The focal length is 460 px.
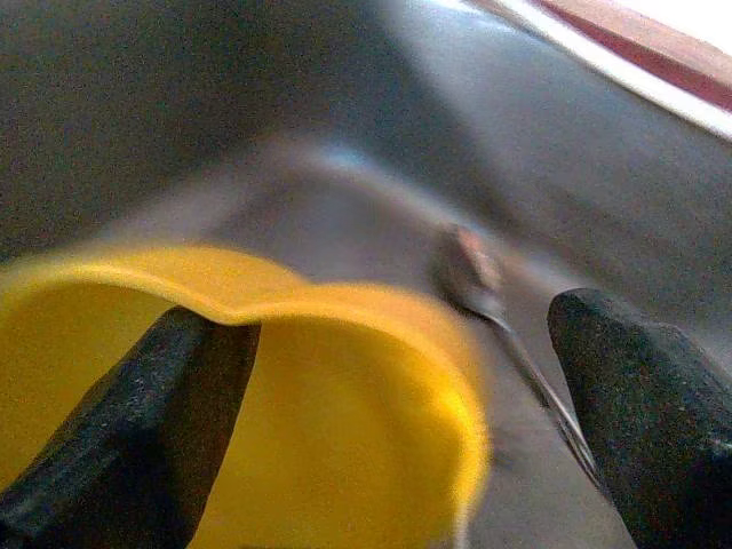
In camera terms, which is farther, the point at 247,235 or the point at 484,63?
the point at 247,235

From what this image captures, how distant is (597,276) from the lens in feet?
0.99

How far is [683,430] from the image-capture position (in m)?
0.06

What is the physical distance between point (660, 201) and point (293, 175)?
9.33 inches

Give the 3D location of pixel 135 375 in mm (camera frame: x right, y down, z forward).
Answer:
(-32, 15, 63)

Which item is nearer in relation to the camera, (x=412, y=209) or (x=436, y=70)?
(x=436, y=70)

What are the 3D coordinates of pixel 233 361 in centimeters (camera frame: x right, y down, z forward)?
(-2.2, 1.6, 7.9)

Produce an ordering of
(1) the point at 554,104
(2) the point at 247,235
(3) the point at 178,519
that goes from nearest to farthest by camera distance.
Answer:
1. (3) the point at 178,519
2. (1) the point at 554,104
3. (2) the point at 247,235

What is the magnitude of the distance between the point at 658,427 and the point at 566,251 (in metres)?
0.26

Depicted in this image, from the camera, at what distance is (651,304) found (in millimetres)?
292

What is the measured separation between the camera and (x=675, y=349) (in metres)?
0.07

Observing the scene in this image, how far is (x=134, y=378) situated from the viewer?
63 millimetres

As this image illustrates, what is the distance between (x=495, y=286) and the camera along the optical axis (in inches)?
12.76

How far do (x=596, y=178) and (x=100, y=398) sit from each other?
27.5 cm

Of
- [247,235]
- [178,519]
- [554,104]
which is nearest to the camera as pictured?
[178,519]

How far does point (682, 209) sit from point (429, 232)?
154 mm

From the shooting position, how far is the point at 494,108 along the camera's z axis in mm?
271

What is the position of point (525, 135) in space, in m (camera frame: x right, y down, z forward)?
(0.096, -0.079, 0.271)

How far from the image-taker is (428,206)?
1.089 feet

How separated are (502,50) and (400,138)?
0.283ft

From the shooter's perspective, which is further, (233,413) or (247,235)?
(247,235)

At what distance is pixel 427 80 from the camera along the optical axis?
11.03 inches

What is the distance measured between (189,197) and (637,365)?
11.25 inches
